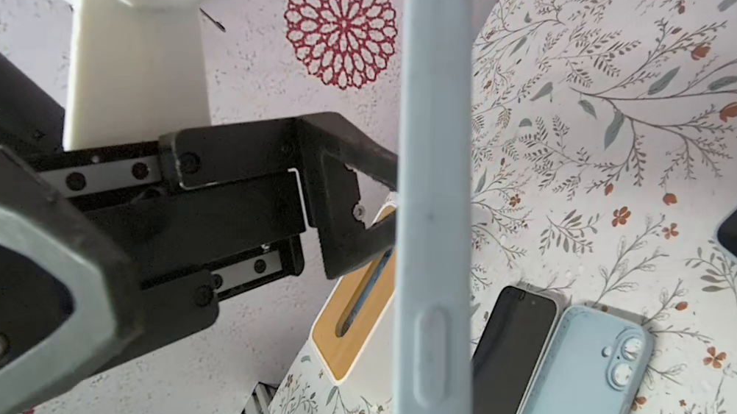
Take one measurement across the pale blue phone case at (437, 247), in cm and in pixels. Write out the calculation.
True size ~ 1.1 cm
Edge pixels: (397, 247), (471, 248)
Apparent size = sqrt((471 - 397)**2 + (248 - 247)**2) = 74 px
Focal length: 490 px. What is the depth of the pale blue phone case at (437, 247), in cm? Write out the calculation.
Distance from the camera = focal length * true size / apparent size = 490 * 1.1 / 74 = 7.3 cm
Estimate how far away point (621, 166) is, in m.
0.43
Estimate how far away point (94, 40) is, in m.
0.15
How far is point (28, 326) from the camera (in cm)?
12.5
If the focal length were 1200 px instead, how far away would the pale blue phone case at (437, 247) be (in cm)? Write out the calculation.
Distance from the camera = focal length * true size / apparent size = 1200 * 1.1 / 74 = 17.8 cm
